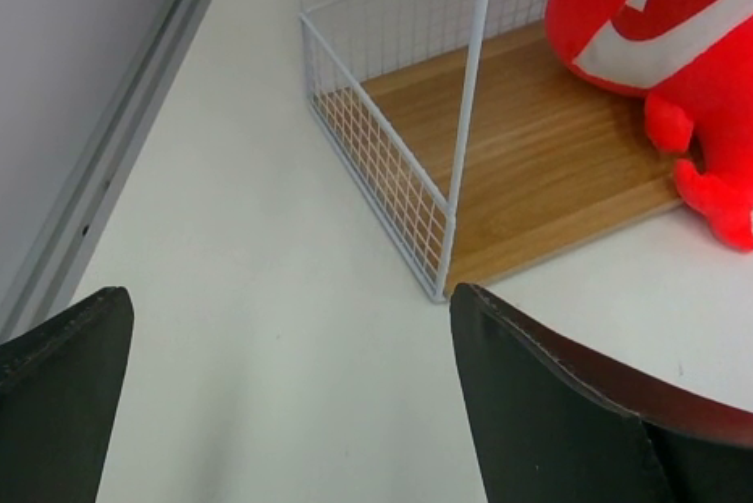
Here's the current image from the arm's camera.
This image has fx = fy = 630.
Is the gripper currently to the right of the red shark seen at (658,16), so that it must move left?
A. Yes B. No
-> B.
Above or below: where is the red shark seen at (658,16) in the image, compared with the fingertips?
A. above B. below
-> A.
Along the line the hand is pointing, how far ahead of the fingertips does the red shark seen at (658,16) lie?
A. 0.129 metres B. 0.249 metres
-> B.
